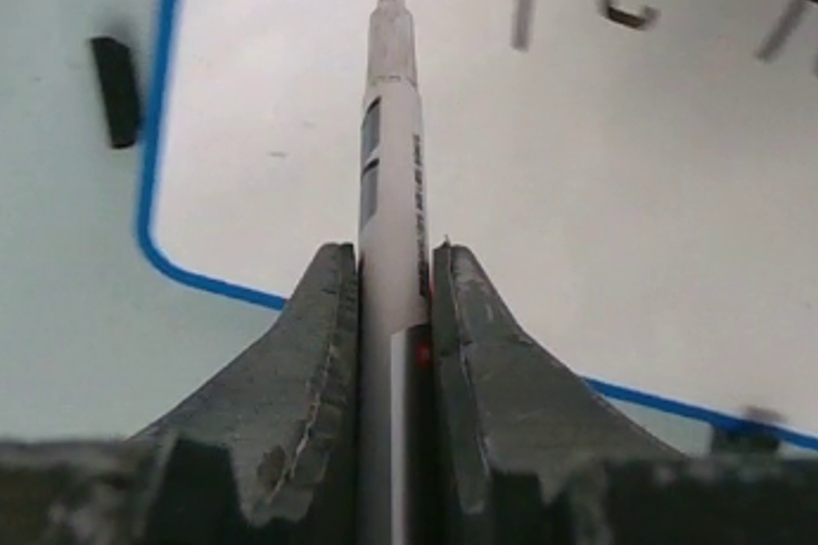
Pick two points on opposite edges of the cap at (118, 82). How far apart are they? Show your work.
Actual span: about 4.2 cm
Opposite edges: (109, 36), (131, 145)
Apparent span = sqrt((131 - 109)^2 + (145 - 36)^2) = 111 px
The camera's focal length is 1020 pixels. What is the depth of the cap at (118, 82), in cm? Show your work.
Distance = focal length * actual span / apparent span = 1020 * 4.2 / 111 = 38.6 cm
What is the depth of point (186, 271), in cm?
34.1
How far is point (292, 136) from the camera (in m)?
0.306
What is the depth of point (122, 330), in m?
0.359
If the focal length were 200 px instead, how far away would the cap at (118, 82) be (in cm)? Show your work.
Distance = focal length * actual span / apparent span = 200 * 4.2 / 111 = 7.6 cm
